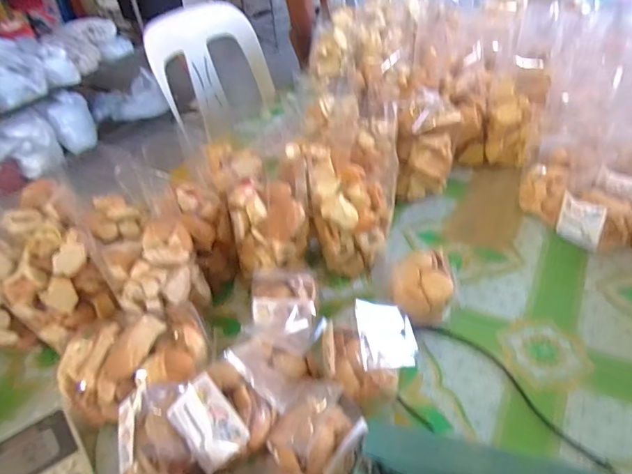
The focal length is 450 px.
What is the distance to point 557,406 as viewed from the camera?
19.71 inches

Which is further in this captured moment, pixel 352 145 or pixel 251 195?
pixel 352 145

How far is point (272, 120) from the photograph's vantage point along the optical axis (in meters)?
1.056

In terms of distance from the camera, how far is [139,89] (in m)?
2.259

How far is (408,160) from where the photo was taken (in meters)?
0.747

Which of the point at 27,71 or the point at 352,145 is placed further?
the point at 27,71

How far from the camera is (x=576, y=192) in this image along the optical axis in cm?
65.8

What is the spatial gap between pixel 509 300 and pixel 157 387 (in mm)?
467

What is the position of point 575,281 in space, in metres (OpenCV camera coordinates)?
(0.367, 0.063, 0.630)

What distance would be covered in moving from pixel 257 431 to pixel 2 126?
5.808 ft

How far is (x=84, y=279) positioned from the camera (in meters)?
0.555

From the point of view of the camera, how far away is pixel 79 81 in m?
1.878

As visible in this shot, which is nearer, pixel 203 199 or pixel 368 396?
pixel 368 396

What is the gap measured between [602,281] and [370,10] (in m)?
0.891

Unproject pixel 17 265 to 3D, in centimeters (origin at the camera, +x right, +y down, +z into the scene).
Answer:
(-38.2, 3.7, 57.0)

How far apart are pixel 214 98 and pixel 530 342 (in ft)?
3.736

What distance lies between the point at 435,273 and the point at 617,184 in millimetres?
353

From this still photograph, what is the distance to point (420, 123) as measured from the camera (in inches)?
28.01

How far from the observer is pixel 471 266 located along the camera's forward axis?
0.674 metres

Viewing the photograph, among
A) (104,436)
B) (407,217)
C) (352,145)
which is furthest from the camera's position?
(407,217)

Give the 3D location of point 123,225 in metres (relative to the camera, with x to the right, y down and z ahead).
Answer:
(-0.254, -0.015, 0.588)

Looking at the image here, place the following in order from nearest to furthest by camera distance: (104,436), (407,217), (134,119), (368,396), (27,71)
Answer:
(368,396), (104,436), (407,217), (27,71), (134,119)

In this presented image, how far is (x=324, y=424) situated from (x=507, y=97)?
74.9 cm
